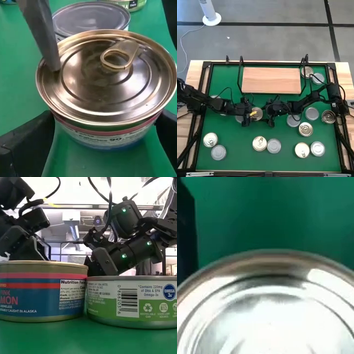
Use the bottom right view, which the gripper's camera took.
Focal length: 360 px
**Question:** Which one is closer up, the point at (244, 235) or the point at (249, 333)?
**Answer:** The point at (249, 333)

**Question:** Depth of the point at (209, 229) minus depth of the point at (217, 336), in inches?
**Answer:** 2.8 inches

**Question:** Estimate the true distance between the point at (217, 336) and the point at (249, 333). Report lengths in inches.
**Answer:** 0.4 inches

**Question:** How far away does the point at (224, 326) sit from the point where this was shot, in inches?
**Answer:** 4.6 inches

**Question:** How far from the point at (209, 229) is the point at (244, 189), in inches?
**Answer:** 1.3 inches

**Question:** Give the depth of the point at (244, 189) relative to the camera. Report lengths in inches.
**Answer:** 7.9 inches

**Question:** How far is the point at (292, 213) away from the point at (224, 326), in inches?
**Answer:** 3.7 inches

